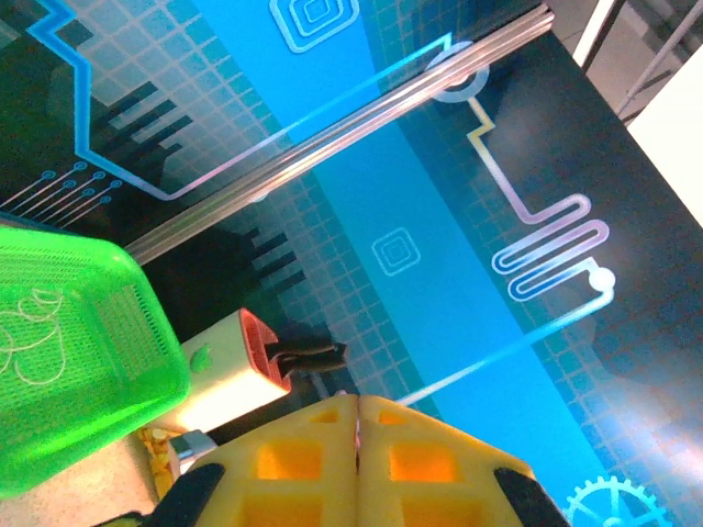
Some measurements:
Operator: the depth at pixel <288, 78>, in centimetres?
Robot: 66.7 cm
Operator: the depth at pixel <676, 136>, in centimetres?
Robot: 215.6 cm
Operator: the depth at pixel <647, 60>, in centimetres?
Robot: 251.1 cm
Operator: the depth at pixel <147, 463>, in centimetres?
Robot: 62.3 cm
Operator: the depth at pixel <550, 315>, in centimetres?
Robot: 72.0 cm
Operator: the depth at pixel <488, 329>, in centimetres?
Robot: 73.9 cm
